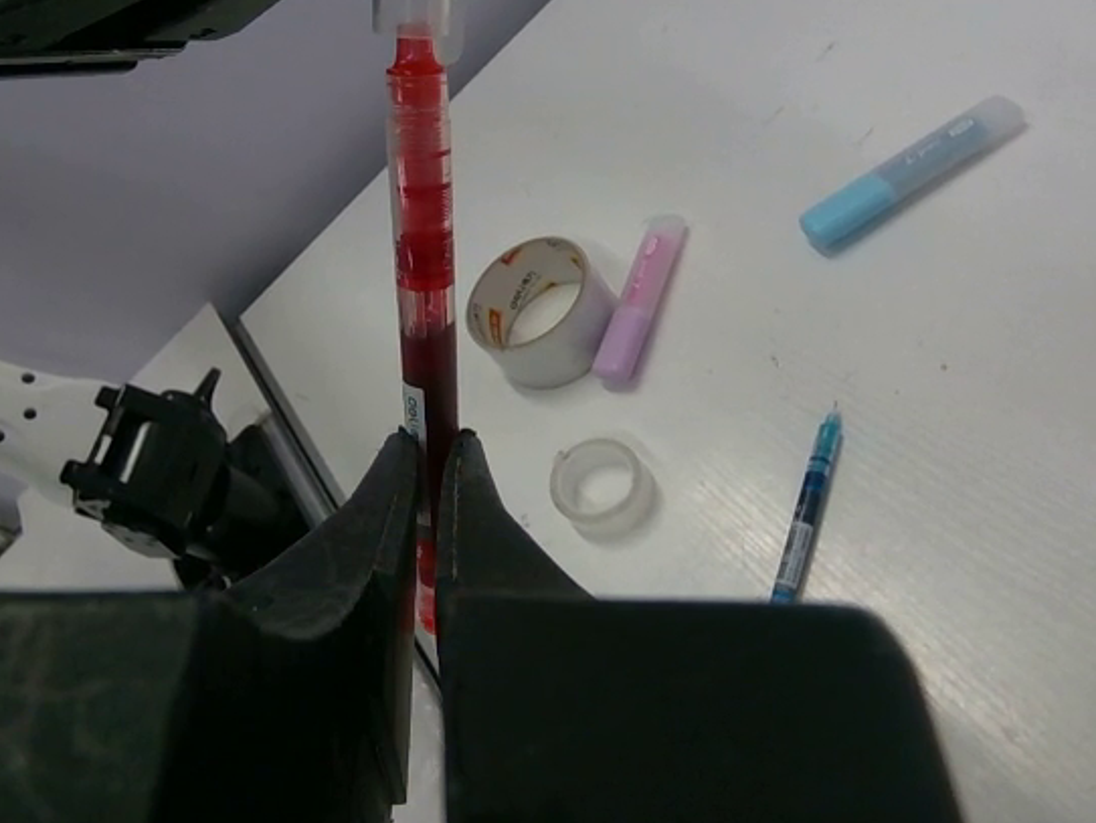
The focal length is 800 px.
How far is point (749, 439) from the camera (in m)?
0.398
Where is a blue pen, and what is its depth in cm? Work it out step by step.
Position in the image: (846, 213)
Edge pixels: (809, 238), (1018, 105)
Size in pixels = sqrt((1018 - 809)^2 + (238 - 105)^2) = 248 px
Actual size: about 12.6 cm
Distance = focal length * actual size / size in pixels = 800 * 12.6 / 248 = 40.6 cm
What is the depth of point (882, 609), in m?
0.326
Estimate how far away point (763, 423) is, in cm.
39.9
